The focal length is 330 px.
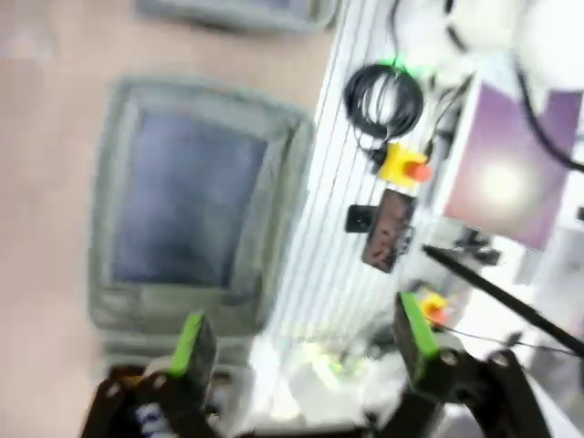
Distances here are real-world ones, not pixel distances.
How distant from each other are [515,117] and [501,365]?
750 mm

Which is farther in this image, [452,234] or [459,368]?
[452,234]

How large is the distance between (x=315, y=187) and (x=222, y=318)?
309 millimetres

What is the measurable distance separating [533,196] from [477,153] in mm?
217

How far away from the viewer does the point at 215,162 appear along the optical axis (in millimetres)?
391

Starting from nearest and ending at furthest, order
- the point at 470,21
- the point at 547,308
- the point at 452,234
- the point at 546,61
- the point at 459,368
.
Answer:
the point at 459,368, the point at 546,61, the point at 470,21, the point at 452,234, the point at 547,308

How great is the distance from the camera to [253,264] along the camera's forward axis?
0.444 meters

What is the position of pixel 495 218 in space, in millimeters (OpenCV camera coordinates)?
(473, -13, 673)

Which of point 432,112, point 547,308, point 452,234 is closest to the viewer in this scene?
point 432,112

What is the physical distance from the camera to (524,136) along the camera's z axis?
627mm

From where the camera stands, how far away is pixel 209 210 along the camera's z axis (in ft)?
1.341

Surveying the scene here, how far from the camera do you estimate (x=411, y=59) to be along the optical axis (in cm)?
54.2

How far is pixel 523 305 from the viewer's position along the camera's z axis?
392 mm

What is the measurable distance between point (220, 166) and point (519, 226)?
2.356 ft

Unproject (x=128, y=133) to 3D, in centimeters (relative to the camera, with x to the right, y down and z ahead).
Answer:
(-18.5, -10.2, 33.4)

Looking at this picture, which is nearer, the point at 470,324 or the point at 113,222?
the point at 113,222

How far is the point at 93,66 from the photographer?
1.029 feet

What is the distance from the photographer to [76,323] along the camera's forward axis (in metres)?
0.397

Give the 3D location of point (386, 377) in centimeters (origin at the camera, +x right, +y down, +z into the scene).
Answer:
(26.6, 43.3, 84.2)

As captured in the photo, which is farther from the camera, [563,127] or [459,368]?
[563,127]

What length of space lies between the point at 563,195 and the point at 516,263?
237 millimetres

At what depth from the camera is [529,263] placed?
2.514 feet

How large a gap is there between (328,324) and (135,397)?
67.9cm
